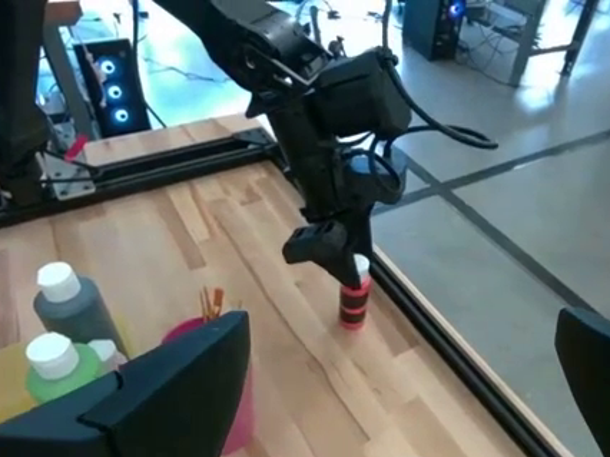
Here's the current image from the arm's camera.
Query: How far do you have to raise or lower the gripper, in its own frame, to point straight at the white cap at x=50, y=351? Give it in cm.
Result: Down: 12.3 cm.
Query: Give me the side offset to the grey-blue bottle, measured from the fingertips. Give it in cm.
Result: Left: 26.2 cm.
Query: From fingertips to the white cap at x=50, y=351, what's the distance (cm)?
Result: Around 32.5 cm.
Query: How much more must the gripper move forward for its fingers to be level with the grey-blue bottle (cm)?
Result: Around 25.0 cm.
